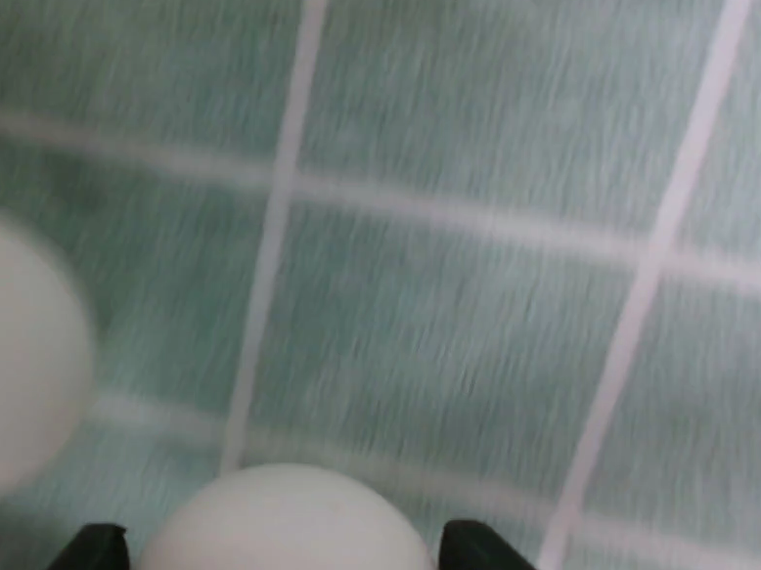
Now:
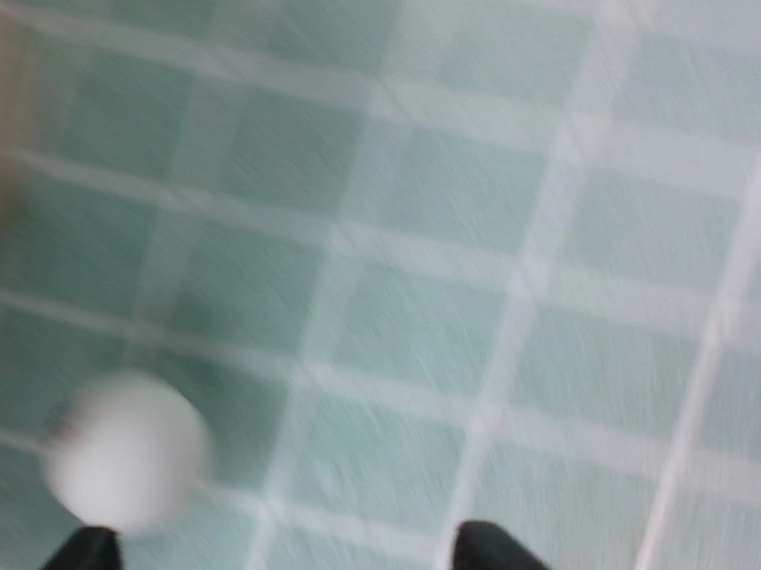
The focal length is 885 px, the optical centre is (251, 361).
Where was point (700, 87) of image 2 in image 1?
out of view
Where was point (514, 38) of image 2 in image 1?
out of view
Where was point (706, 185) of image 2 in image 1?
out of view
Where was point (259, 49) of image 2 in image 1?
out of view
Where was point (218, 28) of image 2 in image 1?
out of view
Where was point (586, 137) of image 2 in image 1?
out of view
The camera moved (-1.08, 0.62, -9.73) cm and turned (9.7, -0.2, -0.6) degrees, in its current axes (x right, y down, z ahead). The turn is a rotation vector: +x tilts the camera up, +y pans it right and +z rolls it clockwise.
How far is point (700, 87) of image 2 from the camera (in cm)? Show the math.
Match in image 1: out of view, so can't triangulate
Estimated depth: about 19.9 cm
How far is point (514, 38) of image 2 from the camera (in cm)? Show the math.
Match in image 1: out of view, so can't triangulate
Estimated depth: about 20.6 cm
